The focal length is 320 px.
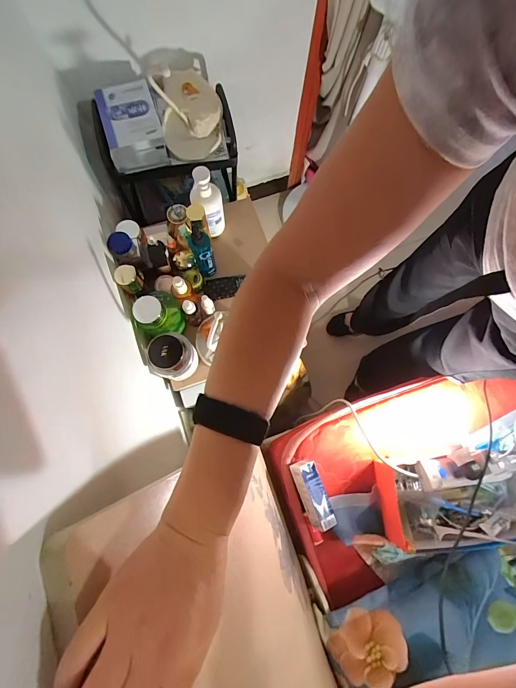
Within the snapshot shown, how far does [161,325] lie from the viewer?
0.68 m

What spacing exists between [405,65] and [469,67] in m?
0.04

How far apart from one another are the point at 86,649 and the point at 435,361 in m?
0.82

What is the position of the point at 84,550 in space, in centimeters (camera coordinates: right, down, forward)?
(-12.4, 14.8, 22.6)

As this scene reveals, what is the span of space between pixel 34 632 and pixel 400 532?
0.65 meters

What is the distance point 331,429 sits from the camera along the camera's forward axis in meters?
0.74

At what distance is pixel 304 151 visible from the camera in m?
1.18

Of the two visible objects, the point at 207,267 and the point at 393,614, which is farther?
the point at 207,267

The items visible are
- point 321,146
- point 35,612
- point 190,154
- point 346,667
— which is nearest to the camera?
point 35,612

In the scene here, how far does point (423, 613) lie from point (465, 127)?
745 millimetres

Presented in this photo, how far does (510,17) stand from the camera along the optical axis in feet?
0.45

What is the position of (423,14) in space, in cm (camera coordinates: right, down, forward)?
(8.5, -16.9, 16.3)

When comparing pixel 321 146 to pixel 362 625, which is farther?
pixel 321 146

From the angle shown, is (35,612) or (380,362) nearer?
(35,612)

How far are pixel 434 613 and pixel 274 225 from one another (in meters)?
1.33

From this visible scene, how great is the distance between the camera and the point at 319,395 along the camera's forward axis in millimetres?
1264

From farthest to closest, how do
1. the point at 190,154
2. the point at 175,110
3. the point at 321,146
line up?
1. the point at 321,146
2. the point at 190,154
3. the point at 175,110

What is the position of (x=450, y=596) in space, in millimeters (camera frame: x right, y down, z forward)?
(357, 468, 588)

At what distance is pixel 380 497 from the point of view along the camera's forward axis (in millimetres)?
692

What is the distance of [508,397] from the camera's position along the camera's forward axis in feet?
2.46

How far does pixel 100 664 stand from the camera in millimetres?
180

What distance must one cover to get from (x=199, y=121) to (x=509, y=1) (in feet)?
2.42

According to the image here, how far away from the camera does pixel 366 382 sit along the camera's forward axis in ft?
3.74
